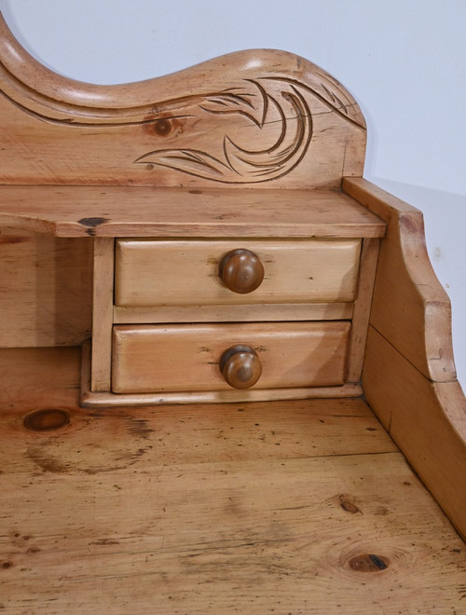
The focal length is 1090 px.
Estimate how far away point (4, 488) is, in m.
0.80
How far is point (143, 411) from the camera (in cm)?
91.1
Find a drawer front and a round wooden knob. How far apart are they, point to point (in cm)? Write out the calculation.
Drawer front: pixel (208, 262), depth ~ 88.1 cm
Round wooden knob: pixel (241, 270), depth ~ 86.8 cm
Difference across the image ~ 2.8 cm
Depth difference = 88.1 - 86.8 = 1.3 cm
Total distance = sqrt(difference across the image**2 + depth difference**2) = sqrt(2.8**2 + 1.3**2) = 3.1 cm
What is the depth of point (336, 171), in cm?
99.1
